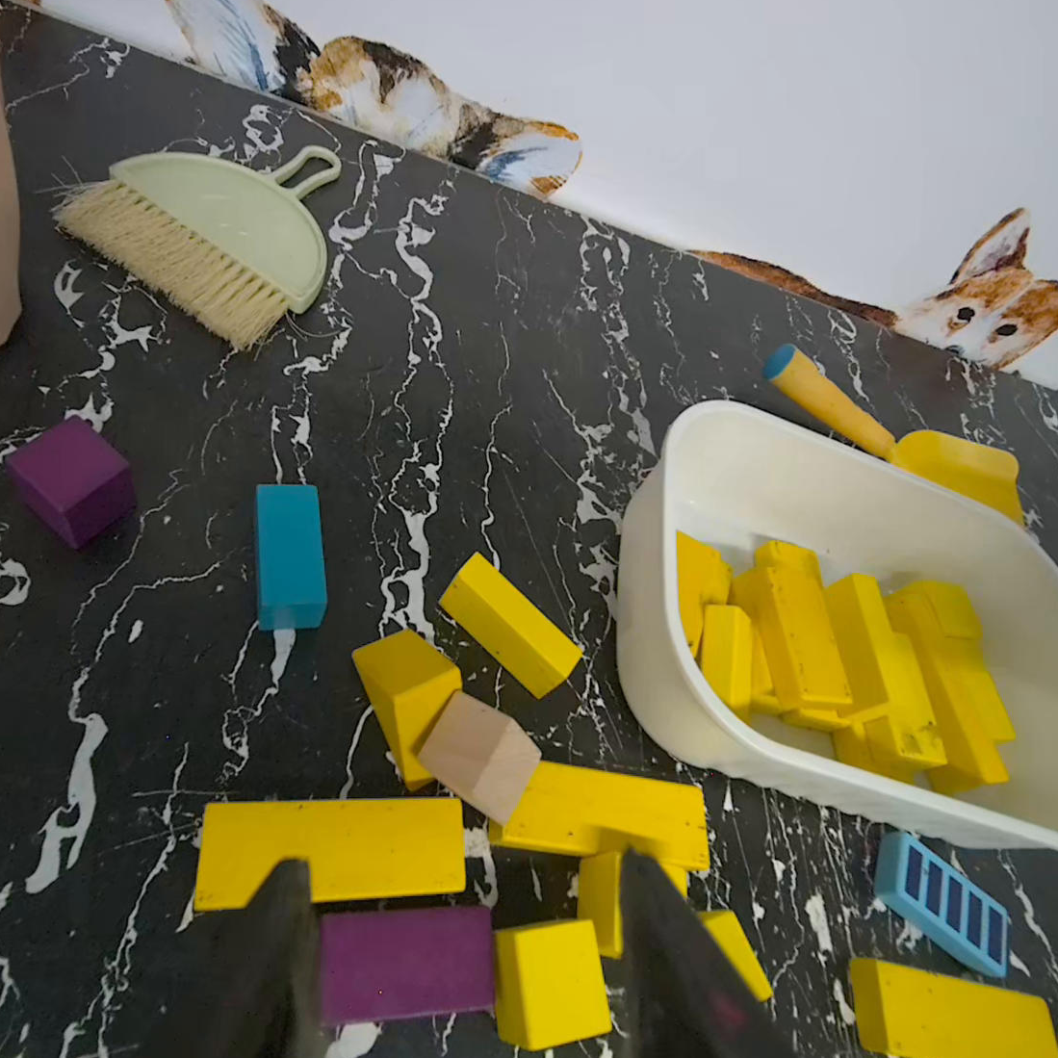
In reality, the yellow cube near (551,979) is 4cm wide.
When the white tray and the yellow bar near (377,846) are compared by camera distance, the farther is the white tray.
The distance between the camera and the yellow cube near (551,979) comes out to 21cm.
